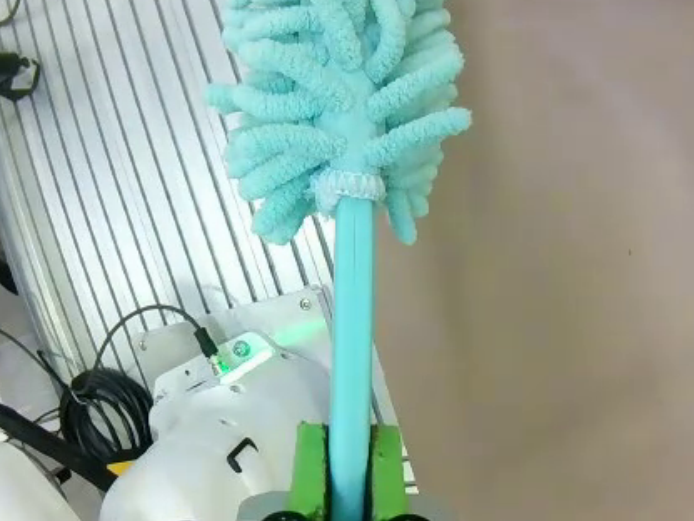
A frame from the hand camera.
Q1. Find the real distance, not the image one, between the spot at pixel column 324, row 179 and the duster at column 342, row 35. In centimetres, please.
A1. 3.4 cm.

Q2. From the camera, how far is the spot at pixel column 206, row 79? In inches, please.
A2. 22.5 in.

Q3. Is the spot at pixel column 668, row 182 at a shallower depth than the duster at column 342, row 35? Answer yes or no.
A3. No.

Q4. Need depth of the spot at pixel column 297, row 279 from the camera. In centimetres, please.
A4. 58.8 cm.

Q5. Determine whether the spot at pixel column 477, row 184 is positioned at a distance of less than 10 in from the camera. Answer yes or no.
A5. No.

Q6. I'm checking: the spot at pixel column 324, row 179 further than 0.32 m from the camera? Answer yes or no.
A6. No.

